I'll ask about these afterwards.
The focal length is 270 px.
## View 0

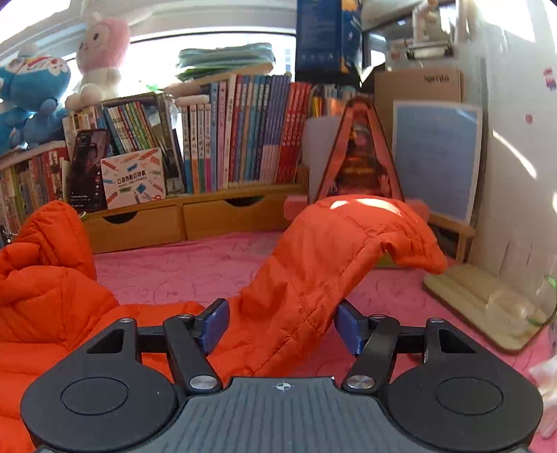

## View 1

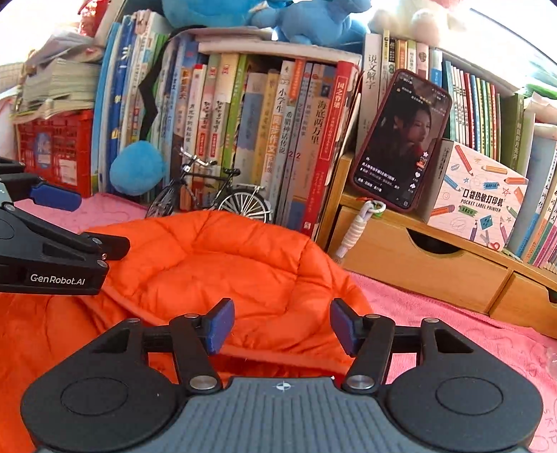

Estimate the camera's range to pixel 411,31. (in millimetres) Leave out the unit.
234
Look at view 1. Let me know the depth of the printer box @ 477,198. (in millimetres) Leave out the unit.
223
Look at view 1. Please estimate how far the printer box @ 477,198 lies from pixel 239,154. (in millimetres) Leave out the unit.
287
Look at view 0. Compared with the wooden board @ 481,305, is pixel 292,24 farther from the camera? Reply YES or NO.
YES
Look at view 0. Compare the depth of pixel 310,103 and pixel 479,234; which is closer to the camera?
pixel 479,234
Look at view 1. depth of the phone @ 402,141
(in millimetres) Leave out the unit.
256
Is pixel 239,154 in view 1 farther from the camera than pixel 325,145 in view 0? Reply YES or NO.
NO
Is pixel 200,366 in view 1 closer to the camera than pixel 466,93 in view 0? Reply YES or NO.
YES
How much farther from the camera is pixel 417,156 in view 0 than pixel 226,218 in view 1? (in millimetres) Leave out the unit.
133
